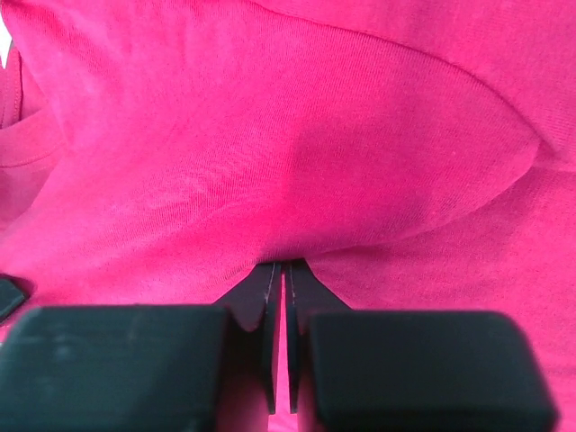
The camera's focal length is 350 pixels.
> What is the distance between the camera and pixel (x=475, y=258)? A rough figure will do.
Approx. 12 cm
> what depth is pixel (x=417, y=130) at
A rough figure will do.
Approx. 10 cm
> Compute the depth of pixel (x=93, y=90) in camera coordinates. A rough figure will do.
Approx. 15 cm
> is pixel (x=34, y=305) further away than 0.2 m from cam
No
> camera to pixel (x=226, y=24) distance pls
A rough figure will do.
Approx. 12 cm
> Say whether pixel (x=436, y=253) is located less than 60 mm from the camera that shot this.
No
